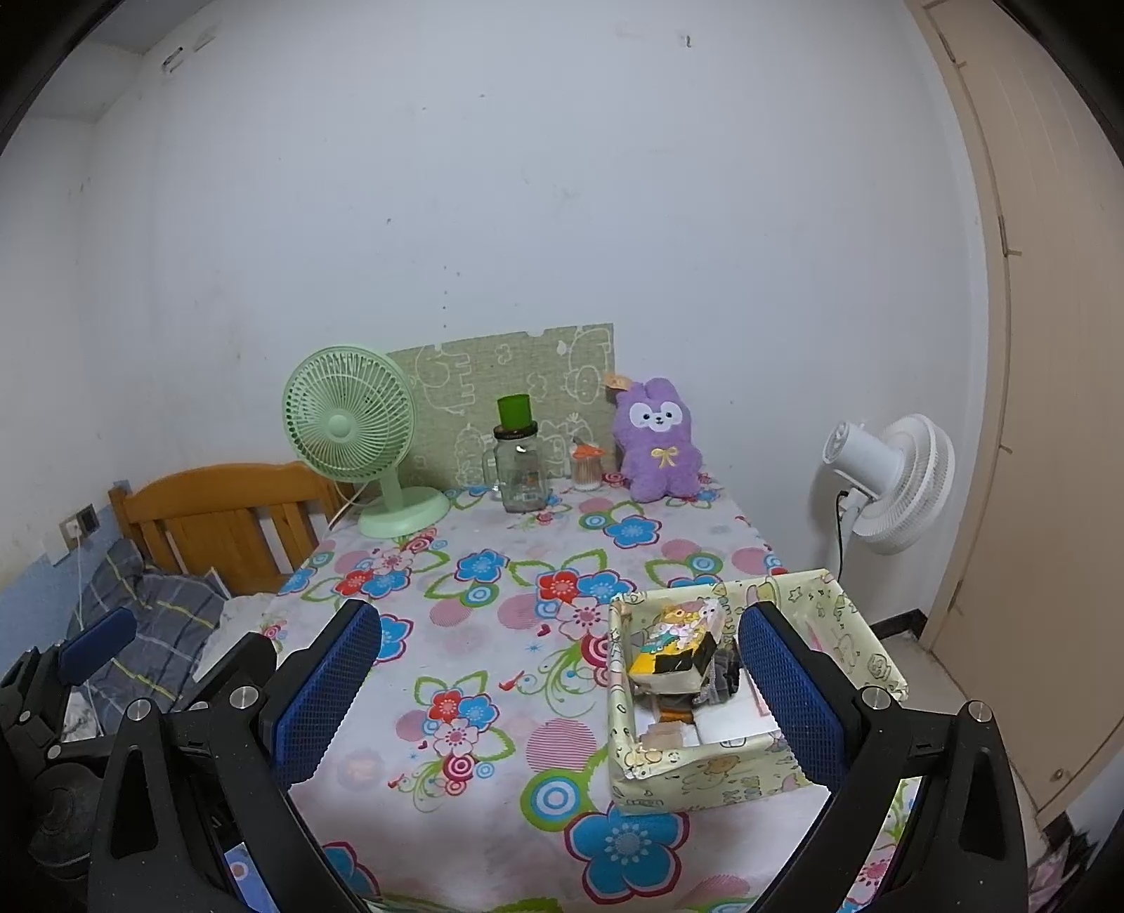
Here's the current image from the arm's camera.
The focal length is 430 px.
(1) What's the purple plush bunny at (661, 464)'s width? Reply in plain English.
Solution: Best guess: 116 millimetres.
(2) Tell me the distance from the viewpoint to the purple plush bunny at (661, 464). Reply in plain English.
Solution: The purple plush bunny at (661, 464) sits about 680 millimetres away.
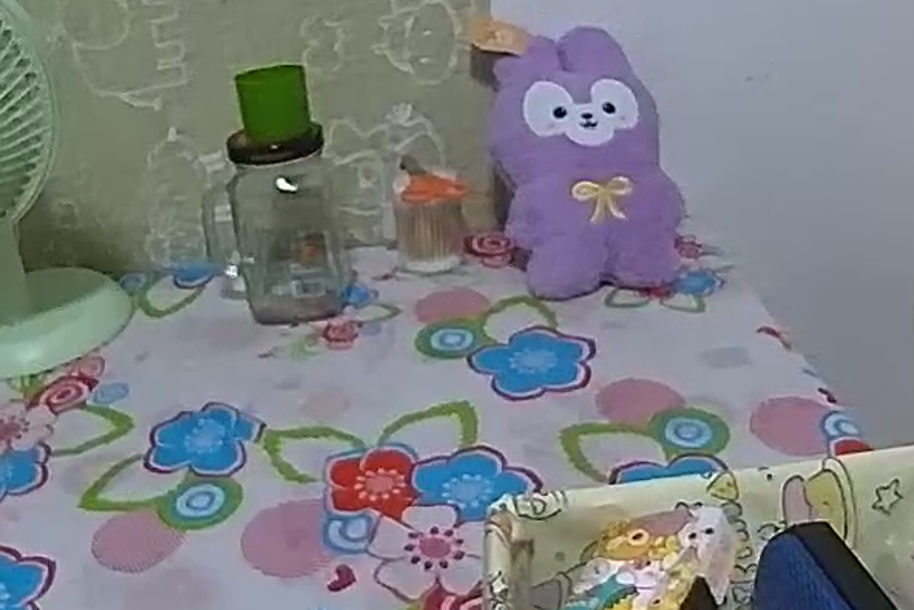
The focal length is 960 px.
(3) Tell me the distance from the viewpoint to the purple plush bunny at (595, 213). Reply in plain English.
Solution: The purple plush bunny at (595, 213) sits about 683 millimetres away.
